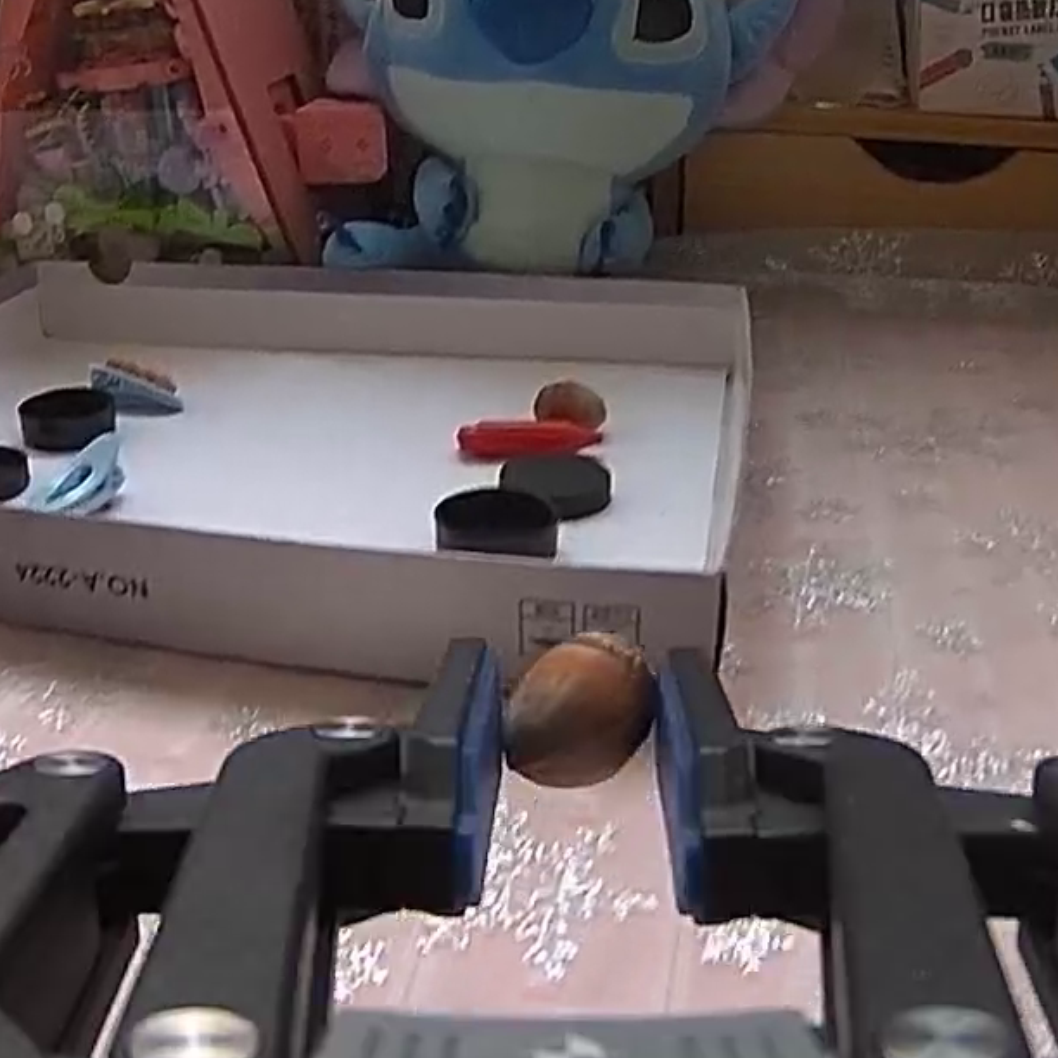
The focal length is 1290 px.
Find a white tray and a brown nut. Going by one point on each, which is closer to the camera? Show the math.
White tray: at (244, 602), depth ≈ 28.7 cm
Brown nut: at (579, 706), depth ≈ 13.8 cm
Comparison: 13.8 < 28.7
Closer to the camera: brown nut
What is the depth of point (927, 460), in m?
0.405
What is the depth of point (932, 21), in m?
0.564
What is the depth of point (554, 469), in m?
0.382
